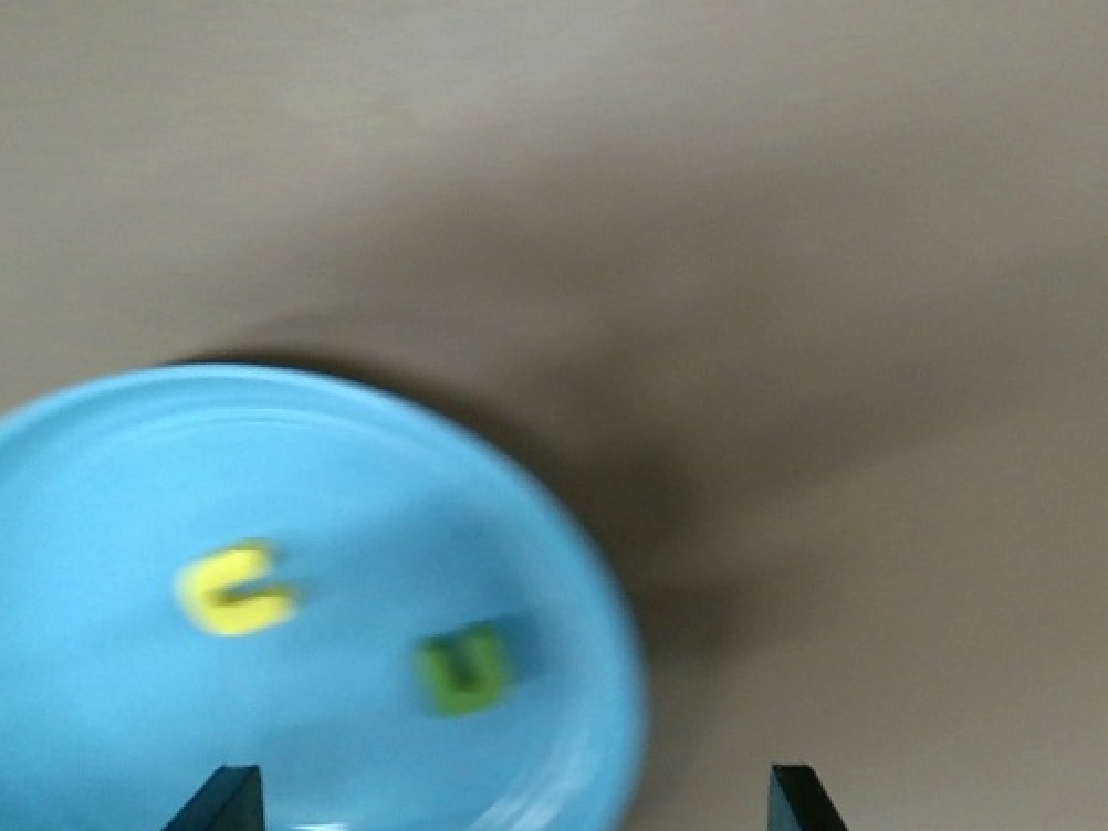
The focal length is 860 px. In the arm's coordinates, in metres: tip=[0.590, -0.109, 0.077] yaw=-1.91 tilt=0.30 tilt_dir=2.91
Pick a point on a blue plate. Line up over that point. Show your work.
Blue plate: at (436, 706)
Where the gripper would land: (524, 588)
Offset right in the image ≈ -0.027 m
Offset up in the image ≈ -0.036 m
Image right, in the arm's axes = (cos(yaw), sin(yaw)) = (cos(-1.91), sin(-1.91)) = (-0.333, -0.943)
Image up, in the arm's axes = (-sin(yaw), cos(yaw)) = (0.943, -0.333)
Move = offset right × image right + offset up × image up = -0.027 × (-0.333, -0.943) + (-0.036) × (0.943, -0.333) = (-0.025, 0.037) m
Goal = tip + move = (0.590, -0.109) + (-0.025, 0.037) = (0.565, -0.072) m
Length of the move = √((-0.025)² + 0.037²) = 0.045 m
Lined up to begin with (within 0.02 m)? 0.045 ≥ 0.02, so no
